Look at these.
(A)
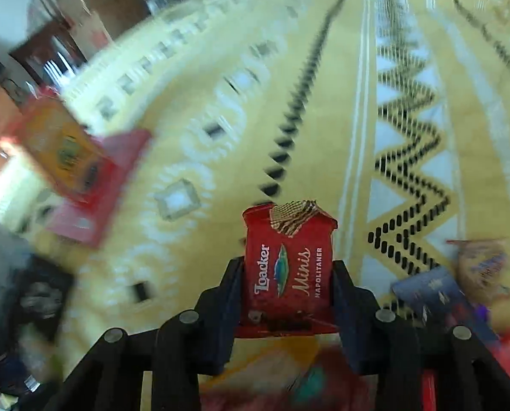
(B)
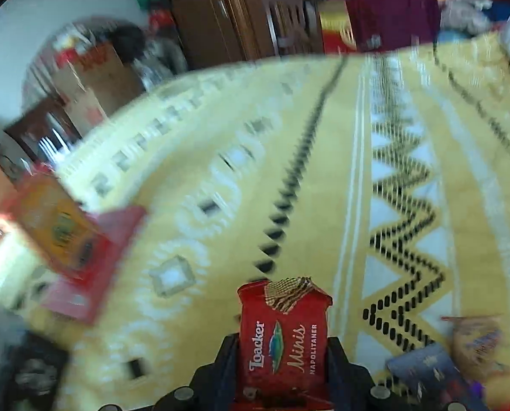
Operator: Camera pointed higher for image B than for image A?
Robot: yes
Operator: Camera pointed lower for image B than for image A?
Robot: no
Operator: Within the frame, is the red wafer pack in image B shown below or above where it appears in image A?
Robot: below
